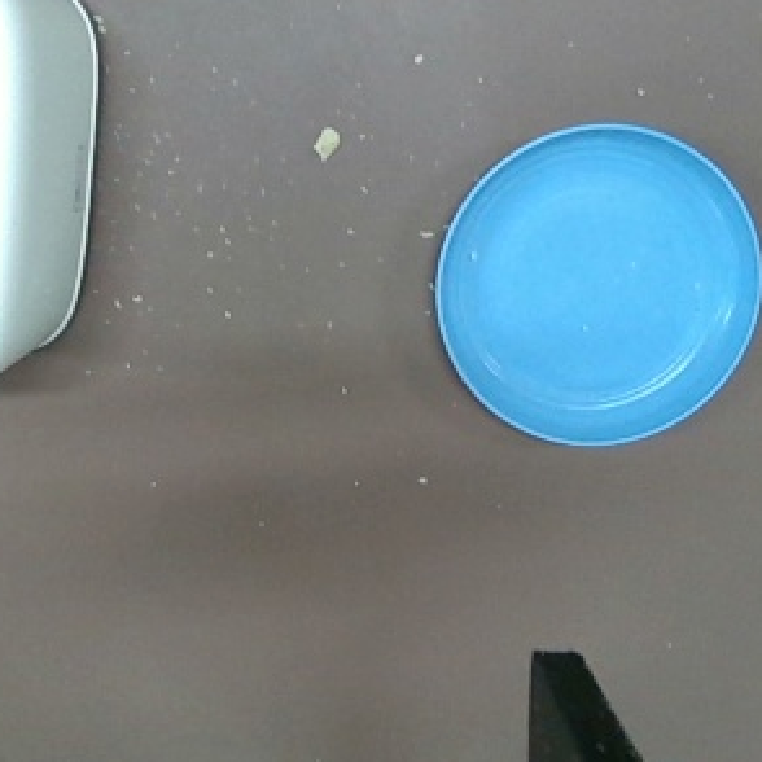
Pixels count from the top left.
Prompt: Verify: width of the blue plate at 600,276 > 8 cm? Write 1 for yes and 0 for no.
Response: 1

